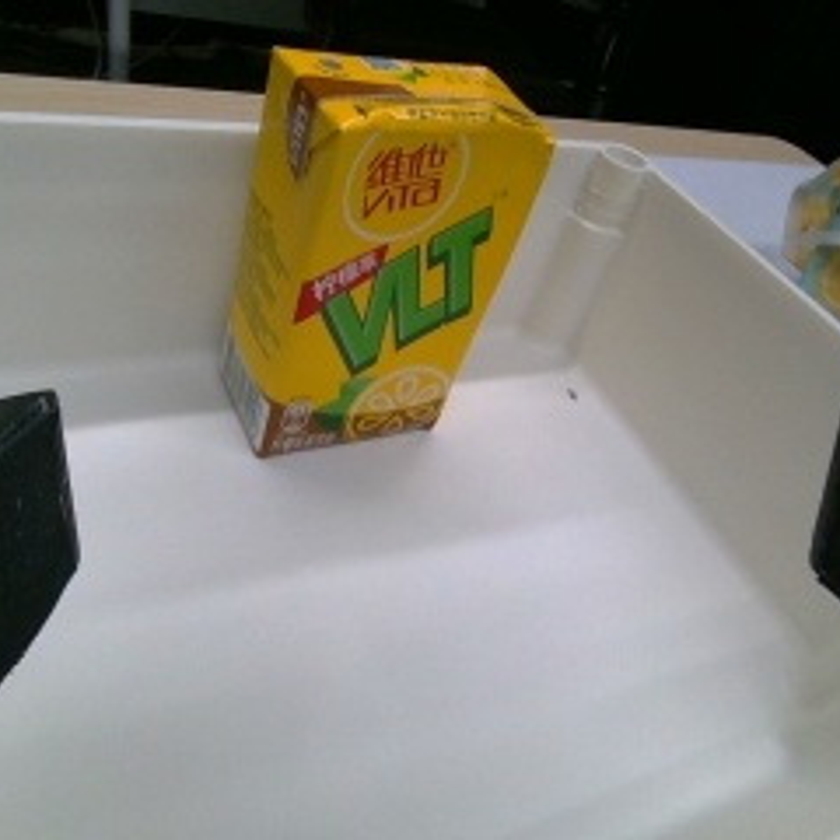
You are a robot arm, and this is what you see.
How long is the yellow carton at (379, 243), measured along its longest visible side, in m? Around 0.109 meters, longest side.
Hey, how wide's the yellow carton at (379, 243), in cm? Something like 7.2 centimeters.
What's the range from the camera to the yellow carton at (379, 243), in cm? Looks like 19.1 centimeters.
